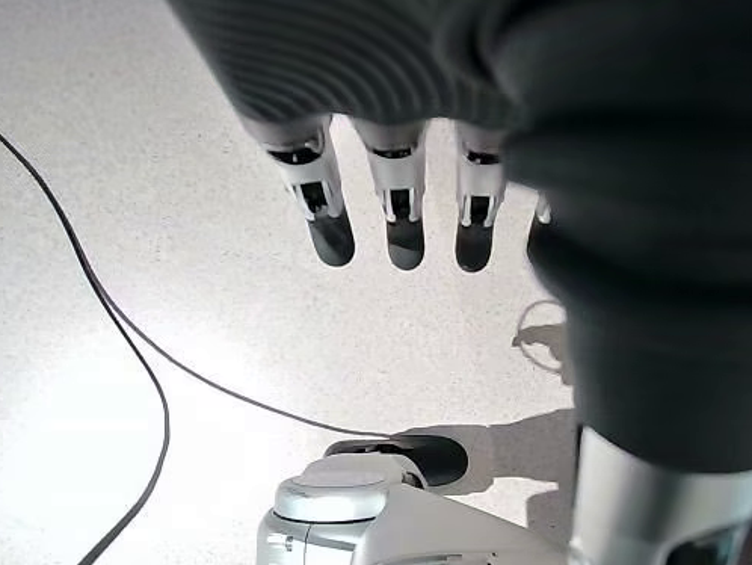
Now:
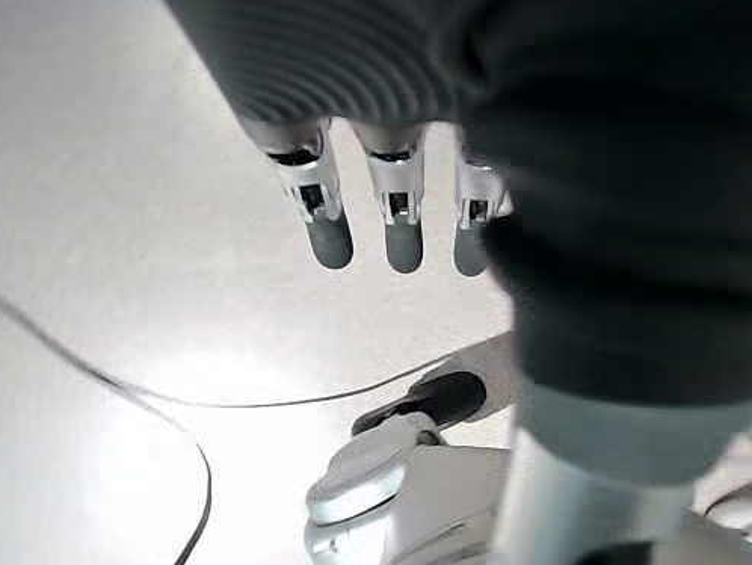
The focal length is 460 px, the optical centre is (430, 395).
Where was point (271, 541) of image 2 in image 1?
[211, 528]
